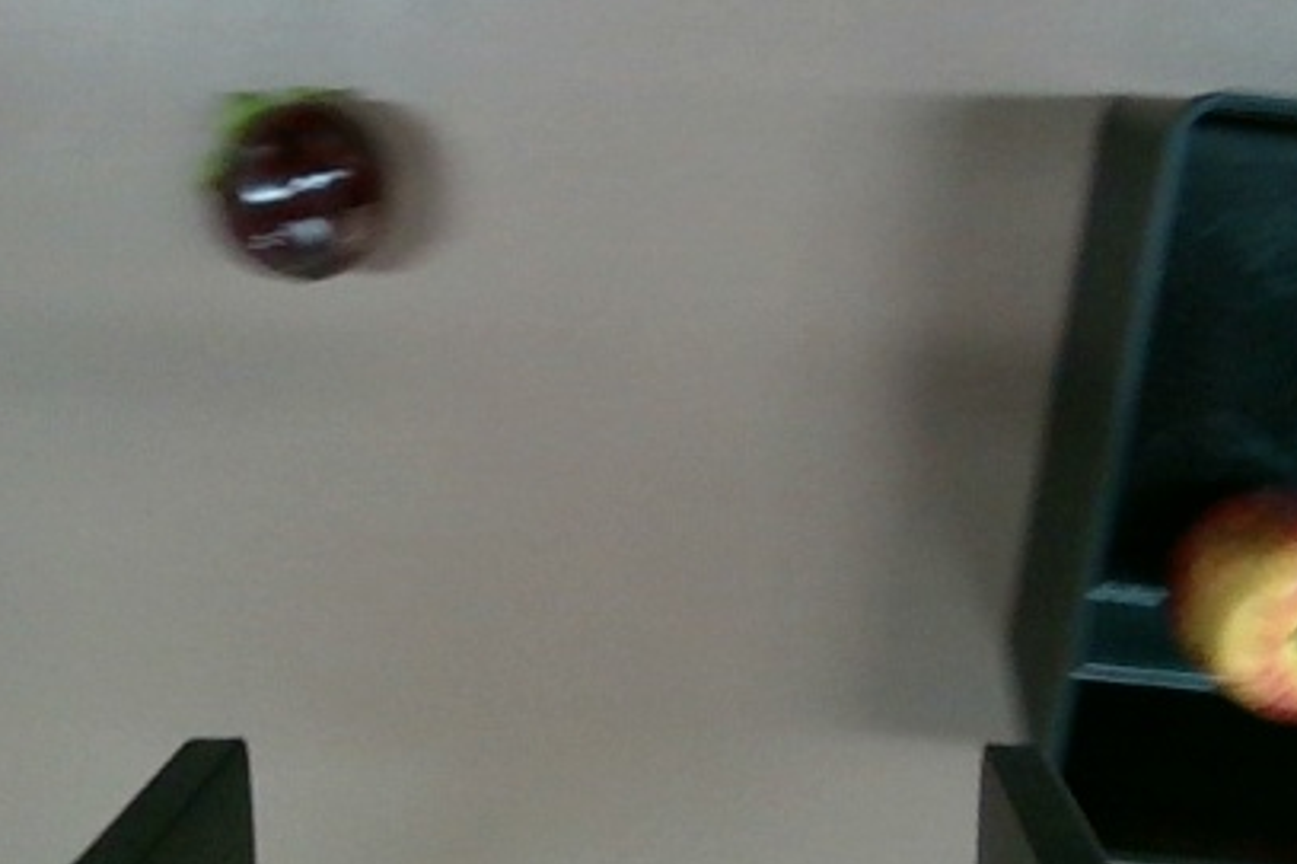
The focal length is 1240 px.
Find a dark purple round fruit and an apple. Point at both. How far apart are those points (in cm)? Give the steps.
Dark purple round fruit: pixel (304, 167), depth ≈ 39.4 cm
Apple: pixel (1295, 607), depth ≈ 39.6 cm
Offset in the image plane ≈ 34.9 cm
Depth offset = 39.6 - 39.4 = 0.2 cm
Straight-line distance = √(offset in the image plane² + depth offset²) = √(34.9² + 0.2²) = 34.9 cm
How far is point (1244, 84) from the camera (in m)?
0.417
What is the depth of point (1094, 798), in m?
0.413
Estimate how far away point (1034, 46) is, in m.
0.417
